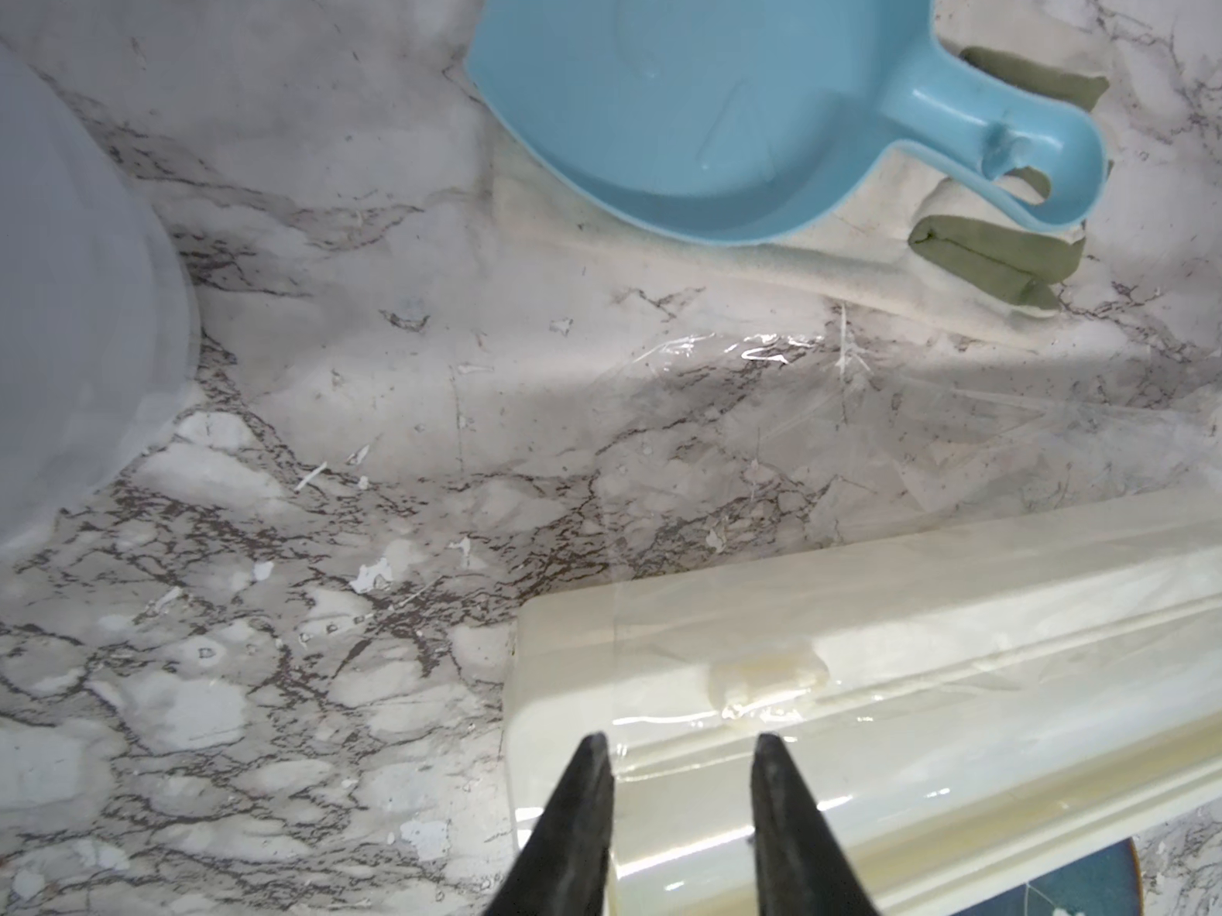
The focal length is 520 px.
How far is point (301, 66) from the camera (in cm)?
15.3
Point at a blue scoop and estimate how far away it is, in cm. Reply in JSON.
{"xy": [715, 108], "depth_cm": 17.9}
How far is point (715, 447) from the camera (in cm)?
20.3
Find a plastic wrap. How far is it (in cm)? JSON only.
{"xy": [969, 666], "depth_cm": 15.5}
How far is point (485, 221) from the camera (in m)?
0.17
